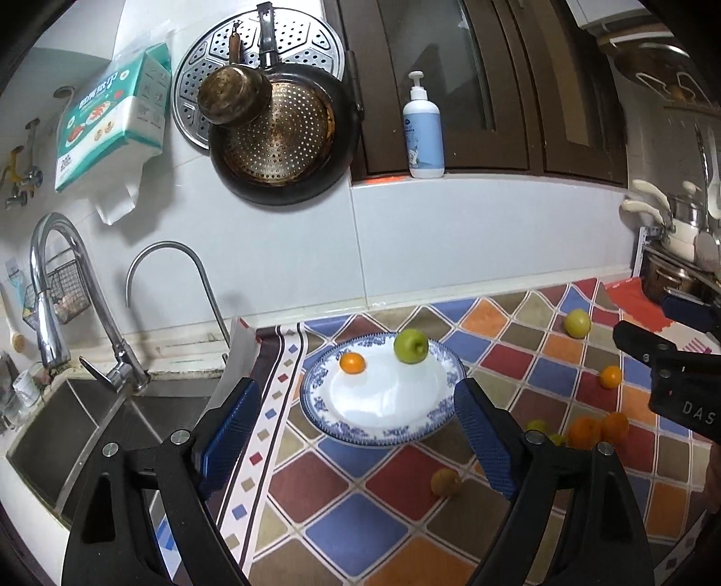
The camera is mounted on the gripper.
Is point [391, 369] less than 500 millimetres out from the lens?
Yes.
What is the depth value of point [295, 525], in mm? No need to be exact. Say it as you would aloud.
One hundred ninety-five millimetres.
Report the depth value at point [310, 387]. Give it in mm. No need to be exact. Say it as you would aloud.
Three hundred sixty-one millimetres.
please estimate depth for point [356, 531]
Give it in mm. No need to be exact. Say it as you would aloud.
One hundred eighty-seven millimetres.
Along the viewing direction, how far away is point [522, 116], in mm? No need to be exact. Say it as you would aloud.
Three hundred eighty-nine millimetres.
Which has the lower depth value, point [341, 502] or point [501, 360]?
Point [341, 502].
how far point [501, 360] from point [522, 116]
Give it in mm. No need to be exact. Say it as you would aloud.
Four hundred eighty-four millimetres.
